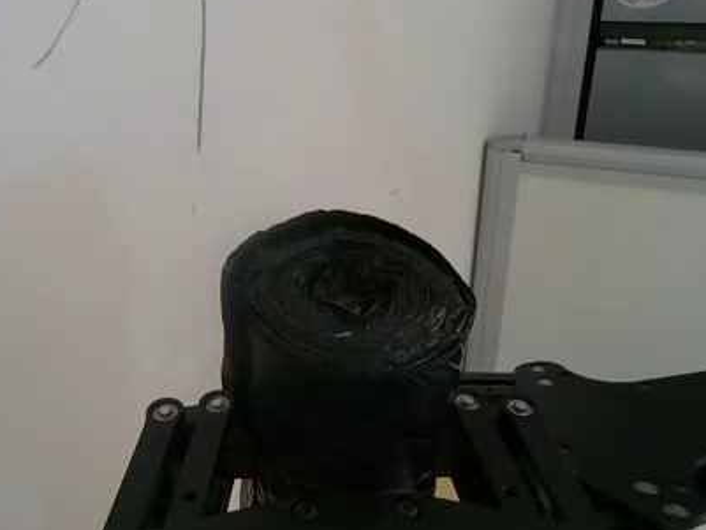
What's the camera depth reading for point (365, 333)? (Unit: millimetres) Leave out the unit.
141
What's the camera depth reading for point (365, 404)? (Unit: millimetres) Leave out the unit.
138
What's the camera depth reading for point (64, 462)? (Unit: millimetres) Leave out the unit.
251
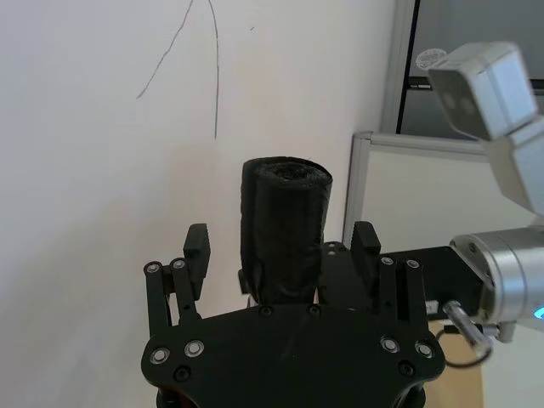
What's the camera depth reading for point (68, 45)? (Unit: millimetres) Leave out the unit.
153
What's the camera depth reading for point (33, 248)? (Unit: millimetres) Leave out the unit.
163
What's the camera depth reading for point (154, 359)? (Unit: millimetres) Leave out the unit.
109
